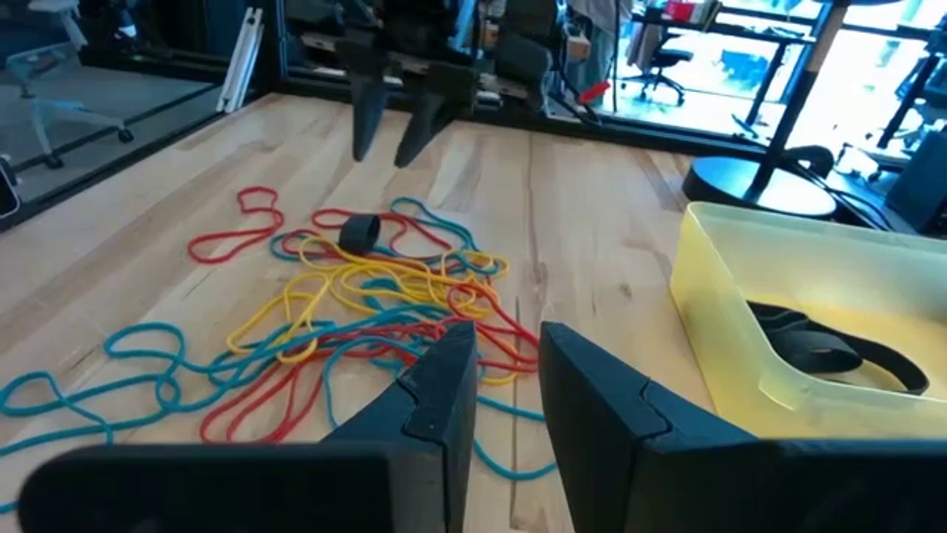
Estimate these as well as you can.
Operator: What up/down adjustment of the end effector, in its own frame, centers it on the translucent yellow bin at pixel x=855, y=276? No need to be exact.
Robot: Down 9 centimeters
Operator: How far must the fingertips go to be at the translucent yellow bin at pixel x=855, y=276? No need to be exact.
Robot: About 40 centimeters
